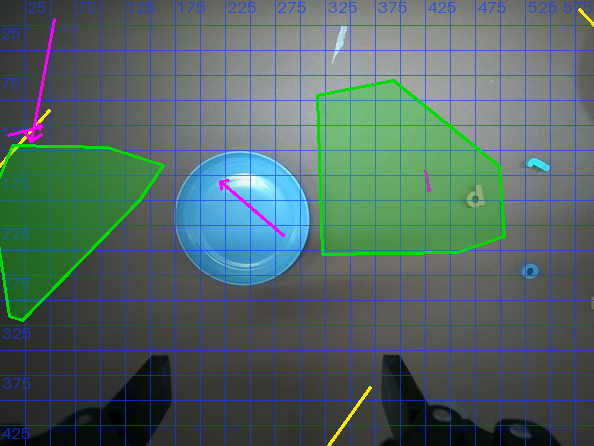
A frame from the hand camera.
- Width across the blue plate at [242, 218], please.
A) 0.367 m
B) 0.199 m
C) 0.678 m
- B)
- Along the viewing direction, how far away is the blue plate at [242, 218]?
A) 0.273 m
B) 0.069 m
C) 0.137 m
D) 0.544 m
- D)
